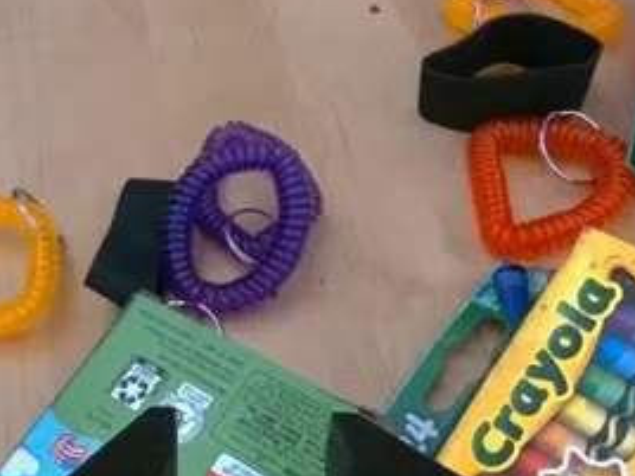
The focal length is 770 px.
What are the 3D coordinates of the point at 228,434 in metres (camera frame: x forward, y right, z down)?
(0.177, -0.021, 0.046)

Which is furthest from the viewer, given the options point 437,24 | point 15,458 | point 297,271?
point 437,24

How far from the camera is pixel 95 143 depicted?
0.278 m

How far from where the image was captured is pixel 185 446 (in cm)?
17.4

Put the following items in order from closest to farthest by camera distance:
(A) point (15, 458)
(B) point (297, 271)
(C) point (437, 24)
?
(A) point (15, 458), (B) point (297, 271), (C) point (437, 24)

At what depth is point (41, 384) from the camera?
0.216m

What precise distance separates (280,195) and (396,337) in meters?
0.054

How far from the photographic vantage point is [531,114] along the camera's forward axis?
26.5cm

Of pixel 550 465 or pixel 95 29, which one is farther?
pixel 95 29

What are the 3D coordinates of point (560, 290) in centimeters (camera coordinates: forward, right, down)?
(19.2, 5.5, 1.3)

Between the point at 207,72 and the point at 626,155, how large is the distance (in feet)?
0.483

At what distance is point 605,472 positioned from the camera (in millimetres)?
172

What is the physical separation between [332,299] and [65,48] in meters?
0.168

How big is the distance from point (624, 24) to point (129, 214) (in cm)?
18.8

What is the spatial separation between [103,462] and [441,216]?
184mm

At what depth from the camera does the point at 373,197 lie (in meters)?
0.257

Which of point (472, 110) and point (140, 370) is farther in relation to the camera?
point (472, 110)

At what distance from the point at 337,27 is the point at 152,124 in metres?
0.083

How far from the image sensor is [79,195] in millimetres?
263

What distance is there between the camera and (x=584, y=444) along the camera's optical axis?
0.176 metres

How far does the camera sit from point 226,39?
1.023 feet

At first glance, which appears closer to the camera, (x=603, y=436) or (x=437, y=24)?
(x=603, y=436)

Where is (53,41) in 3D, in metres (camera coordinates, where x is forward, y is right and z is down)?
(0.319, -0.112, -0.084)
